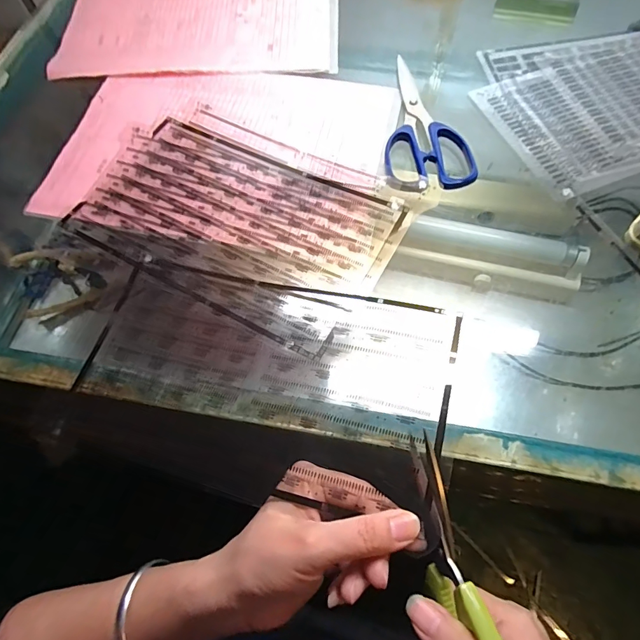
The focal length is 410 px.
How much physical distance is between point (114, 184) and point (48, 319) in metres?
0.253

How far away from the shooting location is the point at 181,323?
31.7 cm

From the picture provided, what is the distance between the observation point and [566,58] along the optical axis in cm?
43.3

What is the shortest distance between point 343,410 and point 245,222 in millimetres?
191

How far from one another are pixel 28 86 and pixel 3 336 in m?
0.292

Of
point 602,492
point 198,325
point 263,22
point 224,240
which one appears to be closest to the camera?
point 198,325

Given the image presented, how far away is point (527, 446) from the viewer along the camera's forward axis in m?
0.265

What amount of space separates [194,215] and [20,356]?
0.174m

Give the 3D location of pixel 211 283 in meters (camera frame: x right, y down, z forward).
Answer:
(-0.086, -0.028, 0.333)

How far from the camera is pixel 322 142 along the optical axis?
394 mm

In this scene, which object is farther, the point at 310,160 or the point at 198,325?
the point at 310,160

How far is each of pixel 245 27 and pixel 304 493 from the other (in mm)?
503

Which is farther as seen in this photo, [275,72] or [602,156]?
[275,72]

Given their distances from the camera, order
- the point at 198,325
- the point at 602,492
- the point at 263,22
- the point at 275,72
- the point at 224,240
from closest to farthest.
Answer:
the point at 198,325
the point at 224,240
the point at 275,72
the point at 263,22
the point at 602,492

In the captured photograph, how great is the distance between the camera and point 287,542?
0.203 metres

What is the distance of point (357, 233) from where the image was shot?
342mm

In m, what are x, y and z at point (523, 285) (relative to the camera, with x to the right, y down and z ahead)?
(0.248, -0.040, 0.493)

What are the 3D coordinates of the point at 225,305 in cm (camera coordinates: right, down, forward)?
(-7.3, -1.0, 32.3)

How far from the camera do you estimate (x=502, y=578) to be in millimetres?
914

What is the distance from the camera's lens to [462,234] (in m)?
0.488

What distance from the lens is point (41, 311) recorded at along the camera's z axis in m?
0.527

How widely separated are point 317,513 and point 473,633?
3.80 inches

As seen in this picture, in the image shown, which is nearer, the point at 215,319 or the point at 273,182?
the point at 215,319
